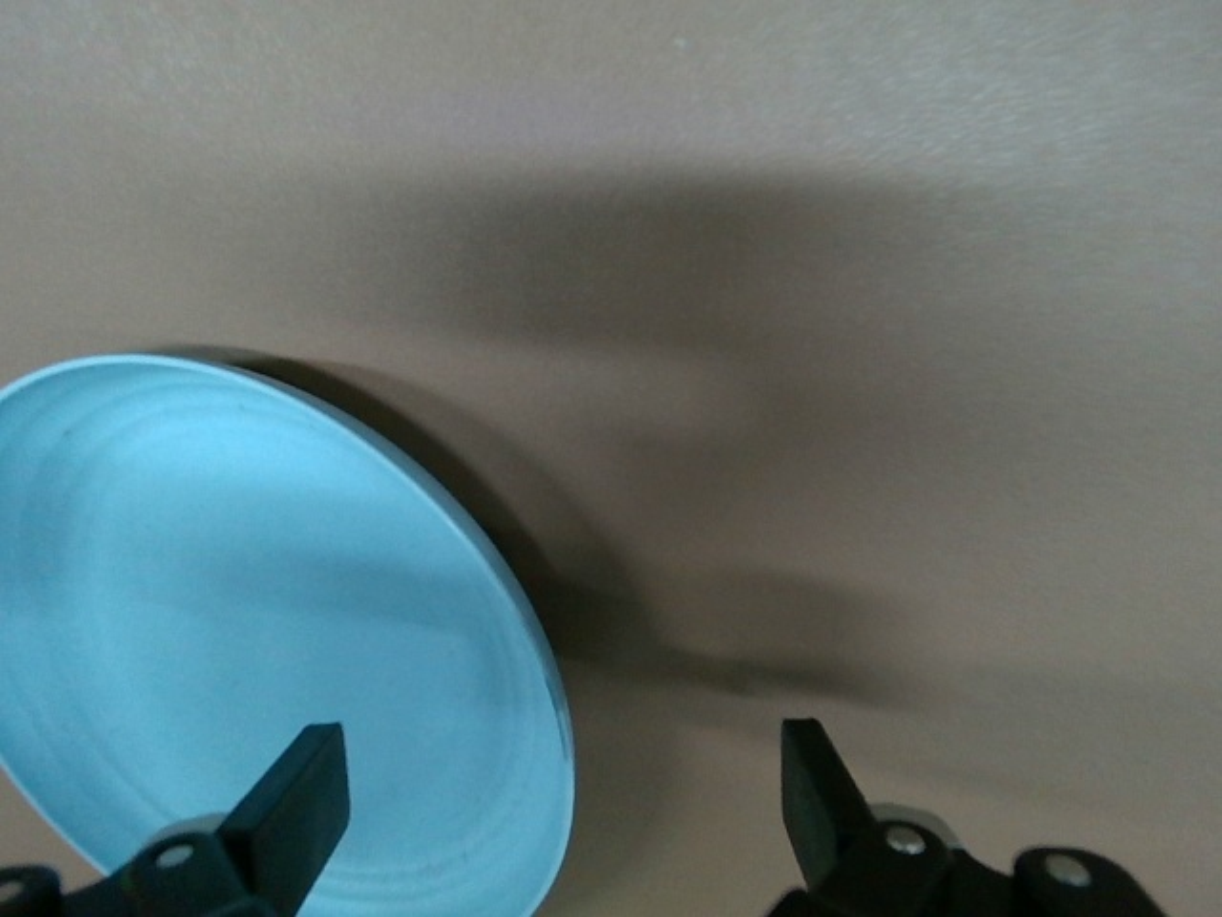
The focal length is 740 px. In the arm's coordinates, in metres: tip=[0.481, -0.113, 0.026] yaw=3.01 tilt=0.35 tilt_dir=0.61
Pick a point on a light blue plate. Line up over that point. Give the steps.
Light blue plate: at (235, 572)
Where the gripper would land: (608, 642)
Offset right in the picture ~ -0.114 m
Offset up in the picture ~ 0.007 m
Picture right, in the arm's axes = (cos(yaw), sin(yaw)) = (cos(3.01), sin(3.01)) = (-0.991, 0.131)
Picture up, in the arm's axes = (-sin(yaw), cos(yaw)) = (-0.131, -0.991)
Move = offset right * picture right + offset up * picture up = -0.114 * (-0.991, 0.131) + 0.007 * (-0.131, -0.991) = (0.112, -0.022) m
Target = tip + move = (0.481, -0.113) + (0.112, -0.022) = (0.593, -0.135) m
Length of the move = sqrt(0.112**2 + (-0.022)**2) = 0.114 m
Lined up already (within 0.02 m)? 0.114 >= 0.02, so no
